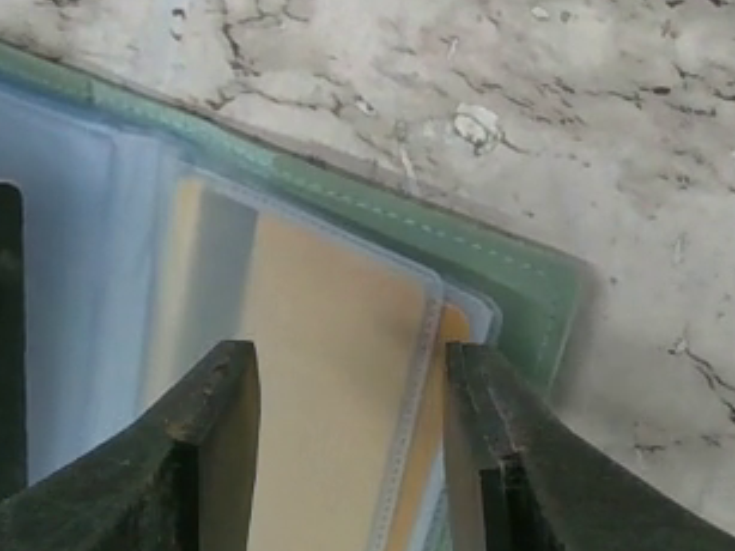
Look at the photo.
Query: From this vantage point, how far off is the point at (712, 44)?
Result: ~15.0 centimetres
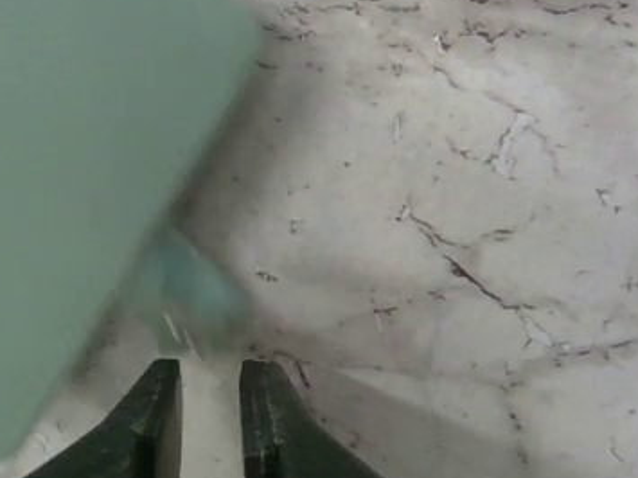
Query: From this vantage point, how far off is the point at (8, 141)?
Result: ~14.8 centimetres
